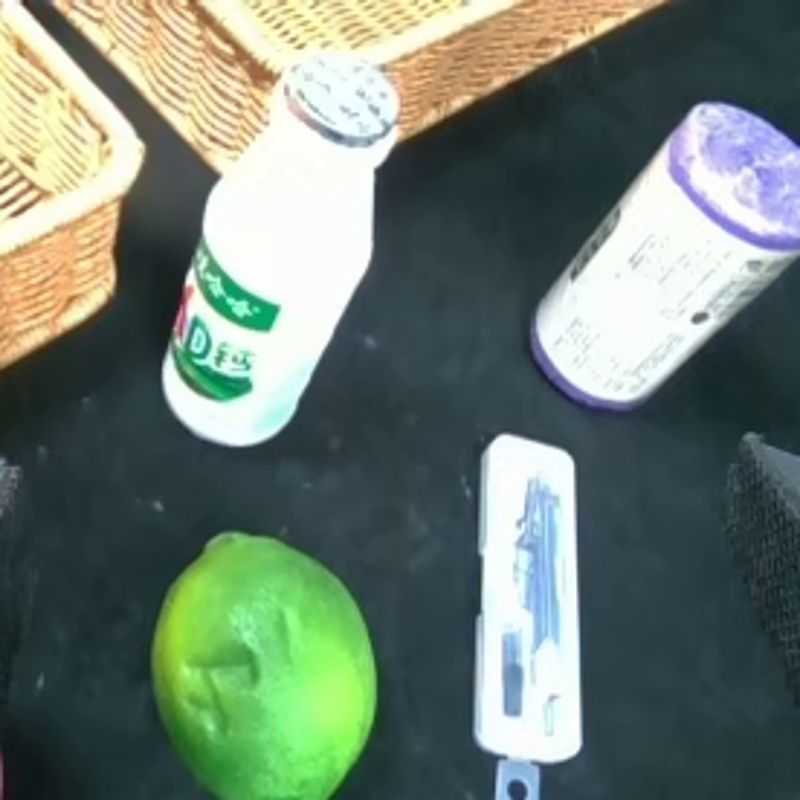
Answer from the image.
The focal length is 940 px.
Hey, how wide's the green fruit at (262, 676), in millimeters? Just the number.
72
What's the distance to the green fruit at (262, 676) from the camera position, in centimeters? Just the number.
25
